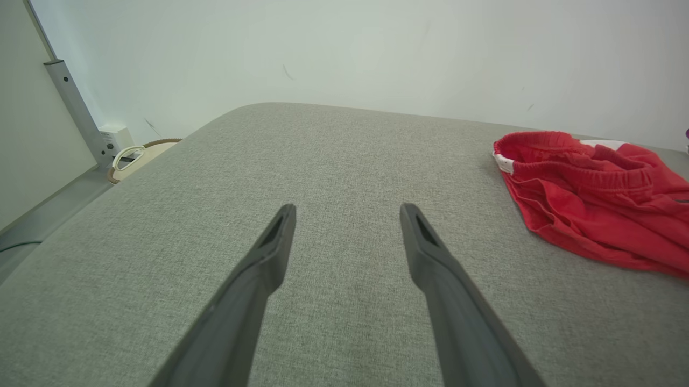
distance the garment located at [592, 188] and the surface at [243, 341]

29.7cm

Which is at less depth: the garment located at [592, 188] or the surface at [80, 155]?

the garment located at [592, 188]

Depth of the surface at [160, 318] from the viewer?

16.4cm

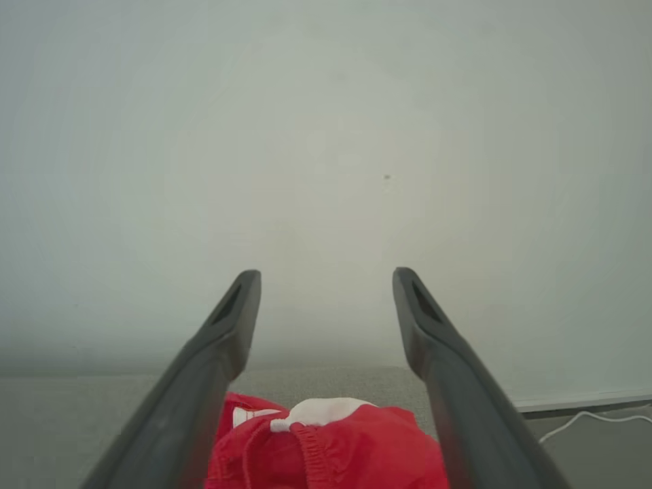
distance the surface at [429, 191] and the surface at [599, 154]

24.3cm

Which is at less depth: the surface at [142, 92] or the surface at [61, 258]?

the surface at [142, 92]

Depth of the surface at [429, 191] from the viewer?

44.9cm

